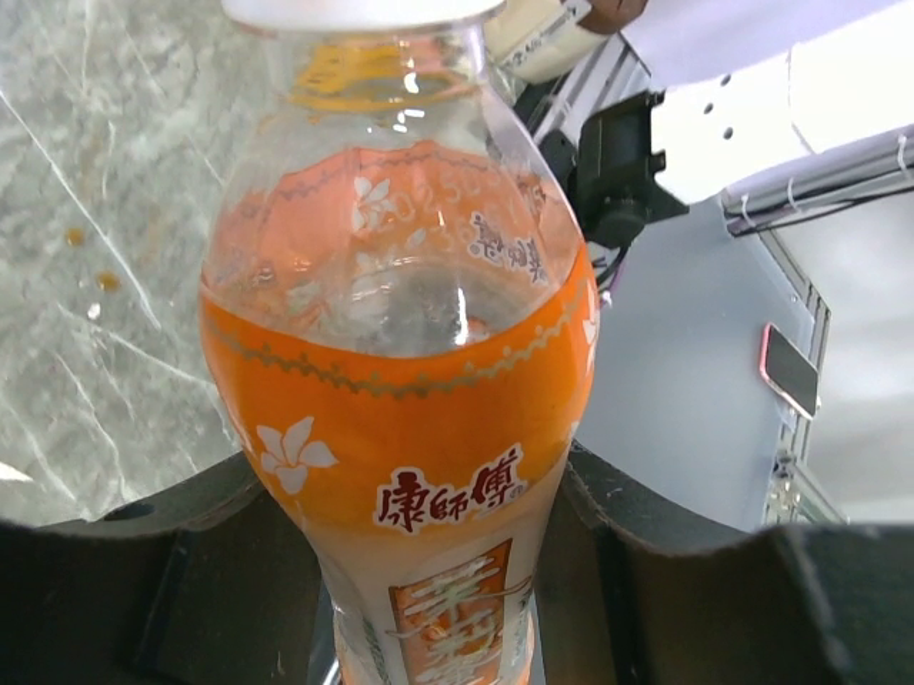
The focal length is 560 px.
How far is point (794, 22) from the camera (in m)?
0.544
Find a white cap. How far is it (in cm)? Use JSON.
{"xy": [324, 20], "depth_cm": 5.6}
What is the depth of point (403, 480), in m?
0.067
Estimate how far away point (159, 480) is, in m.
0.305
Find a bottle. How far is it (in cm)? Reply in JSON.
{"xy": [397, 288], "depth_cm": 6.3}
